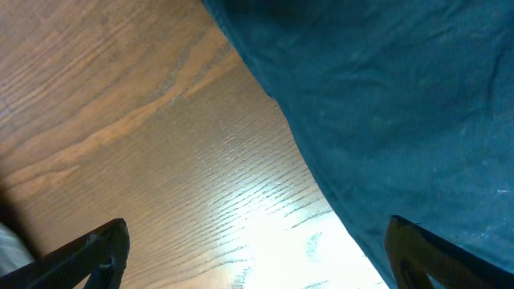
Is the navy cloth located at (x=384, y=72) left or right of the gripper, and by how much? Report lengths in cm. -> Right 10.9 cm
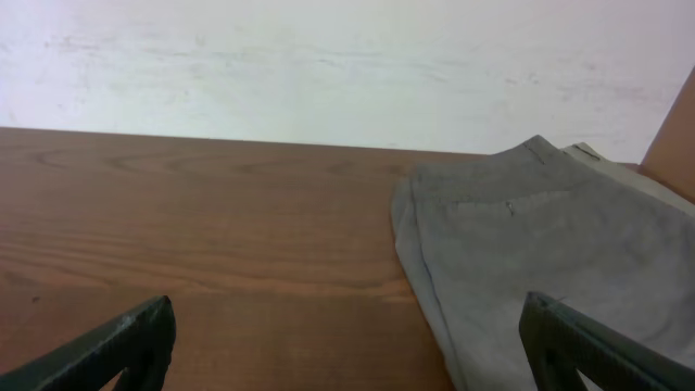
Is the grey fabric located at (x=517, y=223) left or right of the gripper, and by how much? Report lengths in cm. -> Right 19.9 cm
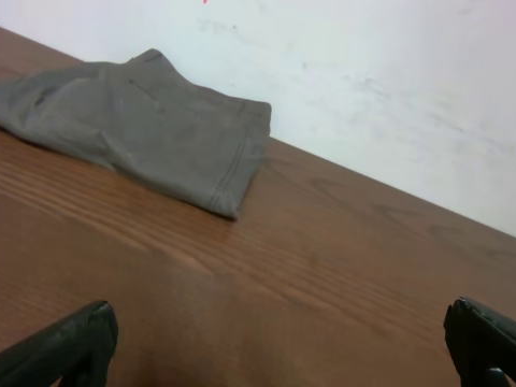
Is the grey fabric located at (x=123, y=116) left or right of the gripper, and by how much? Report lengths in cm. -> Left 18.9 cm
